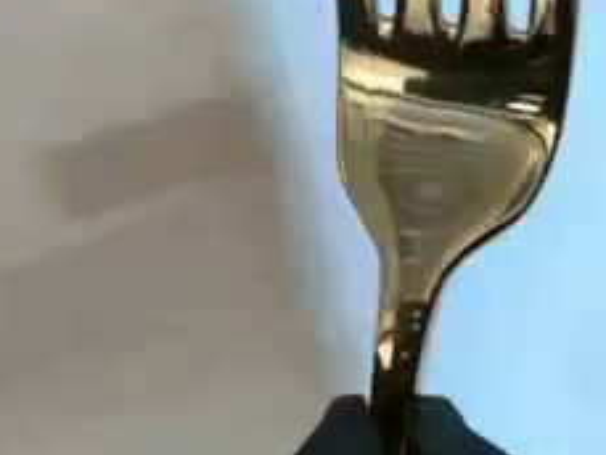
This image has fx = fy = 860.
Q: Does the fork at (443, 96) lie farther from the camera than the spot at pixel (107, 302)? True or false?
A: false
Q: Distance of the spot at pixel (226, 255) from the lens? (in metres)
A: It's about 0.171 m away.
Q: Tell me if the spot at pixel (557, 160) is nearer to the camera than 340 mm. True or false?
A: true
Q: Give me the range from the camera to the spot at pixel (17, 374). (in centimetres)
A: I'd say 17.7 cm.
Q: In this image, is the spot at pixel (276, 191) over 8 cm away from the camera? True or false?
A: true
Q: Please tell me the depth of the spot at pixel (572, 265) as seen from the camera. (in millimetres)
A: Looks like 169 mm.
